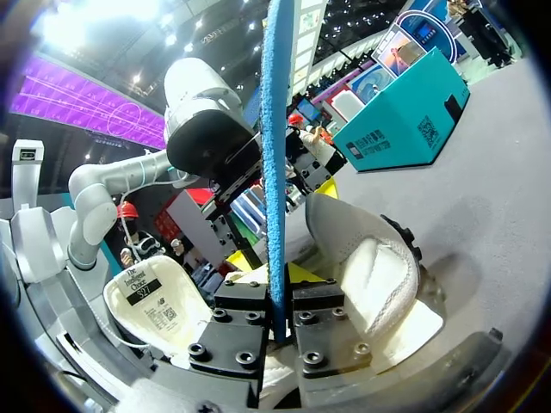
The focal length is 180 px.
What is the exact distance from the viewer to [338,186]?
63.5 centimetres

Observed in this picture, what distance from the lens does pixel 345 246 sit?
98 mm

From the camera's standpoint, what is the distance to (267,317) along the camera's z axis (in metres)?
0.072

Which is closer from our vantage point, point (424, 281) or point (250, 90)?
point (424, 281)

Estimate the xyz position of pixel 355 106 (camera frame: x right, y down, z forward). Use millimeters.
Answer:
(2703, -3290, 5549)

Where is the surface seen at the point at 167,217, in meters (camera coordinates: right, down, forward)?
(-3.356, 0.573, 4.719)

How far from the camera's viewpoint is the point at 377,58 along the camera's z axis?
4998mm

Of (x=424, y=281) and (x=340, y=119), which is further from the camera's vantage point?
(x=340, y=119)

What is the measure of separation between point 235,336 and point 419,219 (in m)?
0.214

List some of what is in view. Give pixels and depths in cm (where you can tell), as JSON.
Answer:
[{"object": "sneaker", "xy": [369, 276]}, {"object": "insole", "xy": [274, 129], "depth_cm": 6.0}]

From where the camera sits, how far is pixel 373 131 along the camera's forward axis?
31.4cm

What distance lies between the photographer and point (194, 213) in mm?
4502

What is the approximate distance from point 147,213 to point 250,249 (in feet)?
19.540

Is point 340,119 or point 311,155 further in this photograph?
point 340,119

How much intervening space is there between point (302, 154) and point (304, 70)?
8974 mm

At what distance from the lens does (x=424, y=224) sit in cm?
15.3

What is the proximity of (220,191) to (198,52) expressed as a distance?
6334 mm

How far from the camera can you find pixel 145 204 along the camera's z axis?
4630mm
